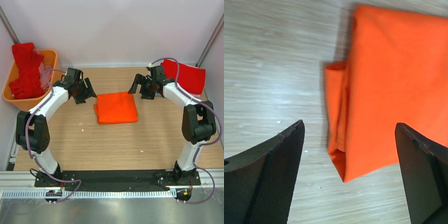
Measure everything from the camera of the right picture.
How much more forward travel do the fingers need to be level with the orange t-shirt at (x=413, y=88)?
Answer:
Around 3.9 inches forward.
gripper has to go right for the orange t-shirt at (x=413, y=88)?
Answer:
Yes.
